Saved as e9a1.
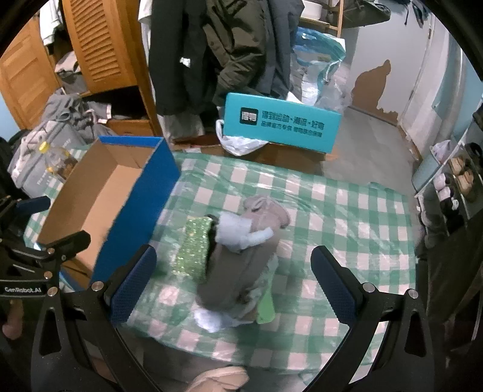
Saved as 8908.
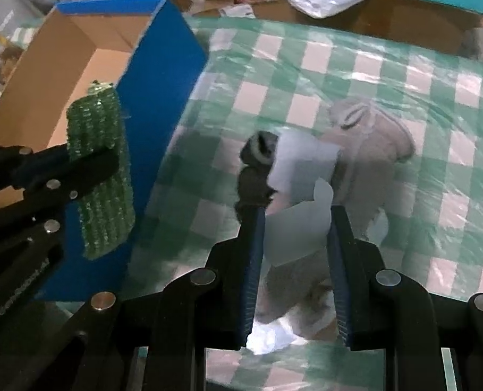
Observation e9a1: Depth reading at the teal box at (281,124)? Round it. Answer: Roughly 50 cm.
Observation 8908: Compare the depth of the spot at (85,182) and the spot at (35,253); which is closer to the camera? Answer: Should be the spot at (35,253).
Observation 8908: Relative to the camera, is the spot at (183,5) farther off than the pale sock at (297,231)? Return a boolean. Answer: True
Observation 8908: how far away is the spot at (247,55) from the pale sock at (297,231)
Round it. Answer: About 29 cm apart.
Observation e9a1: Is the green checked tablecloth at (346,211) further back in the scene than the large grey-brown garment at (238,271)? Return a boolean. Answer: True
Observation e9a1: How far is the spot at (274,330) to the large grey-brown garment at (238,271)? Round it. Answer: Just about 14 cm.
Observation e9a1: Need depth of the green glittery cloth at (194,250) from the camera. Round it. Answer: Roughly 28 cm.
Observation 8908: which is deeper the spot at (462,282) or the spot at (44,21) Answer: The spot at (44,21) sits farther back.
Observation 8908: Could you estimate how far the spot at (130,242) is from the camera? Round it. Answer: Roughly 34 cm.
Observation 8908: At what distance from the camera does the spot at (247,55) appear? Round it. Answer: I'd say 36 cm.
